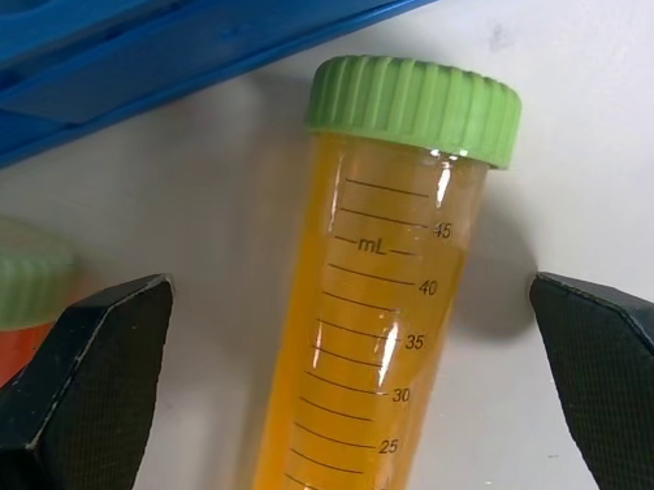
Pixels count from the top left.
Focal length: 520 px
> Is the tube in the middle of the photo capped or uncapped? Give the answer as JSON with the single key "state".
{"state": "capped"}
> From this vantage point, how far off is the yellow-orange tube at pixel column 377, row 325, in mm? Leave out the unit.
86
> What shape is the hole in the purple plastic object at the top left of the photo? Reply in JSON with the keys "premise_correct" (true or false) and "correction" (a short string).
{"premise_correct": false, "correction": "The plastic object at the top left is blue, not purple."}
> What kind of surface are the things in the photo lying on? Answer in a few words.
A plain whitish surface
